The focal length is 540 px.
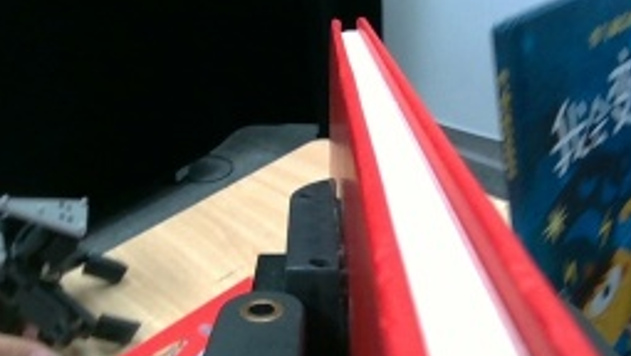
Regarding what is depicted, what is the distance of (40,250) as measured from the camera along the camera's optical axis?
0.452 m

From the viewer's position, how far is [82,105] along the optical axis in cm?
149.5

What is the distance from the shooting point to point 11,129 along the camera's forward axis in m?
1.372

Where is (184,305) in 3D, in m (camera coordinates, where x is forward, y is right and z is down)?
(0.525, -0.128, 0.125)

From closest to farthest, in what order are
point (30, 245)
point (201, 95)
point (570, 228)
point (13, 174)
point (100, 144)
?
1. point (570, 228)
2. point (30, 245)
3. point (13, 174)
4. point (100, 144)
5. point (201, 95)

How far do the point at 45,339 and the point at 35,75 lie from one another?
109.5 centimetres

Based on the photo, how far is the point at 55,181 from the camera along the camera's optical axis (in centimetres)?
152.0

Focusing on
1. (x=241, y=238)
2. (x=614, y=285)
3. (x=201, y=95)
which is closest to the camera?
(x=614, y=285)

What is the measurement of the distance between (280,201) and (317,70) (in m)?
1.155

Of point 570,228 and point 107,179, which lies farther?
point 107,179

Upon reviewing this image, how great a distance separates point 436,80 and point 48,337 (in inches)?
64.52

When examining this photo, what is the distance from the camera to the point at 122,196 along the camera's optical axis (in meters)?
1.717

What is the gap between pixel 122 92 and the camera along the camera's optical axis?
157.2 centimetres

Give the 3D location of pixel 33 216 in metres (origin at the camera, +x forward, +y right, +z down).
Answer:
(0.438, -0.230, 0.032)

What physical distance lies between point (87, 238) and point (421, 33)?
130.5 centimetres

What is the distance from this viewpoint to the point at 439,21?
175.4 centimetres

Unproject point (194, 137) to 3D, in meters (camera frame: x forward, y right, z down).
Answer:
(1.837, -0.411, -0.138)

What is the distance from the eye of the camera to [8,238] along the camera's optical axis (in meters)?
0.451

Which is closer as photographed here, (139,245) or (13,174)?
(139,245)

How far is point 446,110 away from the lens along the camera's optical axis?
1.905 meters

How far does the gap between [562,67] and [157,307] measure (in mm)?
432

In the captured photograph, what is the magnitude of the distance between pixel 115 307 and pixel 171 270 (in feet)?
0.225
